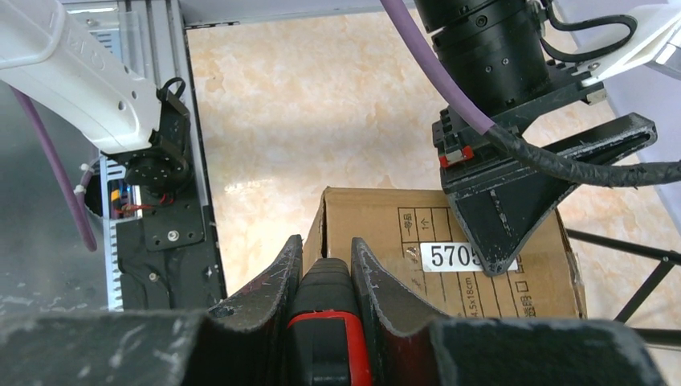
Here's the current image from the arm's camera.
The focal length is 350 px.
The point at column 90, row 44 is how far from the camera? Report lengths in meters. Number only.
0.260
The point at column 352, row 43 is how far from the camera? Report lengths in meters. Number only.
0.584
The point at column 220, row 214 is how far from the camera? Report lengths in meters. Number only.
0.463
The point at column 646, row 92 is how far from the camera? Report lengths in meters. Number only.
0.585
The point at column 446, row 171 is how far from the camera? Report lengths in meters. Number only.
0.211
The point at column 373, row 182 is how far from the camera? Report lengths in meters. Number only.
0.509
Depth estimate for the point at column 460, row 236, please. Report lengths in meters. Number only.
0.242
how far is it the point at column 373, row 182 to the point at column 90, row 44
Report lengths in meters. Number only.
0.357
